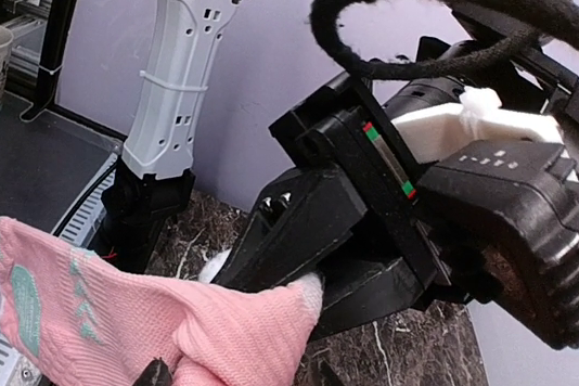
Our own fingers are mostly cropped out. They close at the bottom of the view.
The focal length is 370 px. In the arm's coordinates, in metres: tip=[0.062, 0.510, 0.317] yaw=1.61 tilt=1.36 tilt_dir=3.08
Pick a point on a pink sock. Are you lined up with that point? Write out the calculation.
Pink sock: at (90, 321)
Spot straight below the gripper: (239, 377)
Gap right in the picture ≈ -0.042 m
Gap up in the picture ≈ 0.024 m
Picture right, in the arm's axes = (cos(yaw), sin(yaw)) = (cos(1.61), sin(1.61)) = (-0.039, 0.999)
Picture up, in the arm's axes = (-sin(yaw), cos(yaw)) = (-0.999, -0.039)
Move = gap right · picture right + gap up · picture up = -0.042 · (-0.039, 0.999) + 0.024 · (-0.999, -0.039) = (-0.022, -0.043) m
Target = tip + move = (0.062, 0.510) + (-0.022, -0.043) = (0.040, 0.467) m
Length of the move = √((-0.022)² + (-0.043)²) = 0.048 m
Lined up (within 0.02 m)? 0.048 ≥ 0.02, so no
